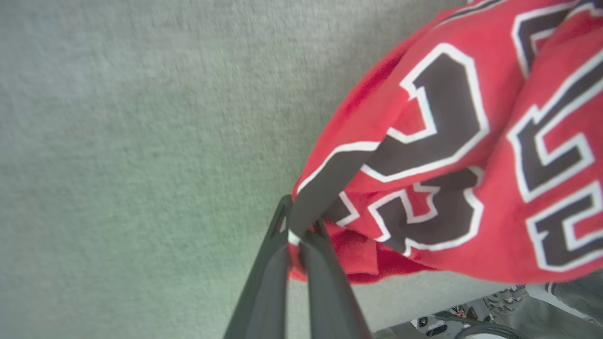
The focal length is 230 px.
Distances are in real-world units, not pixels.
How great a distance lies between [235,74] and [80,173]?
7.9cm

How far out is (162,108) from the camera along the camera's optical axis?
0.095 metres

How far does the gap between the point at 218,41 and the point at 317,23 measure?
4.2 centimetres

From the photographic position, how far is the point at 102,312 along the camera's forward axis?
11.3cm

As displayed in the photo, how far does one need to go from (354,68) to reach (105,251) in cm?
14.3

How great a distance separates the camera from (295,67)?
0.326ft

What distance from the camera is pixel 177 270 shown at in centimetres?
11.3

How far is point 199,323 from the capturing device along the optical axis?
0.124 m

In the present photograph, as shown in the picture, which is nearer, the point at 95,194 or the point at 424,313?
the point at 95,194

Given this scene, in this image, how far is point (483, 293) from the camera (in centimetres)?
15.4

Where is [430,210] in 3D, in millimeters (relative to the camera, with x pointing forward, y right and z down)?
(90, 51, 19)

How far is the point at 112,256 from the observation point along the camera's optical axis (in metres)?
0.106

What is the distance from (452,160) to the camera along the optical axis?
3.05 inches

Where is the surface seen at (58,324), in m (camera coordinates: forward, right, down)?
(0.112, -0.127, 0.085)

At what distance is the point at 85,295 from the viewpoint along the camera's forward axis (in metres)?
0.109

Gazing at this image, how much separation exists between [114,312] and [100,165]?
0.080m

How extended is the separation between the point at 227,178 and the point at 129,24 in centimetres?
7.2

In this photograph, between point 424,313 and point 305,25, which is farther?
point 424,313

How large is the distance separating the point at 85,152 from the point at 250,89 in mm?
74

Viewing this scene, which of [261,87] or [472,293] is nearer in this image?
[261,87]

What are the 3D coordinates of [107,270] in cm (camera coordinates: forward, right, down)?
(10.8, -9.3, 5.2)
